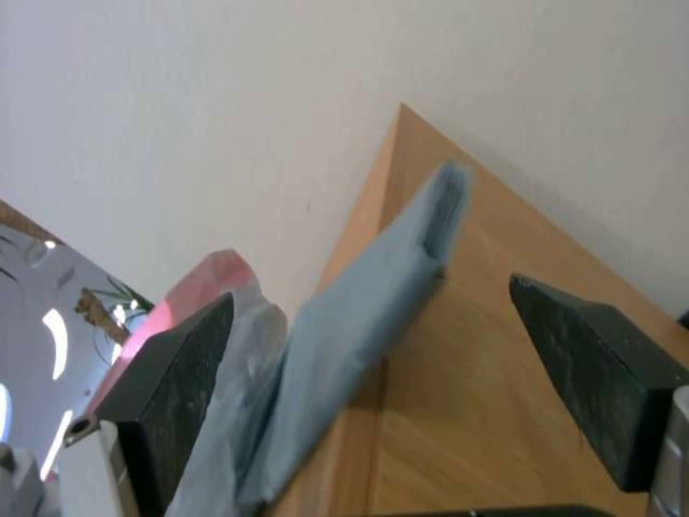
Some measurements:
How far back from the lens is point column 530, row 478? Give it in inches. Reply in plain English.
Looks like 5.3 inches.
Tell which is farther away: point column 495, row 255 or point column 352, row 488. Reply in plain English.
Point column 495, row 255 is the farther one.
I need the actual distance from point column 265, row 84 to point column 495, row 255, not the on-screen one. Give it in inches. Reply in plain English.
Approximately 12.0 inches.
Where along the depth axis is point column 668, row 381, counting from the camera? Give it in inches. Reply in plain English.
I'd estimate 2.9 inches.
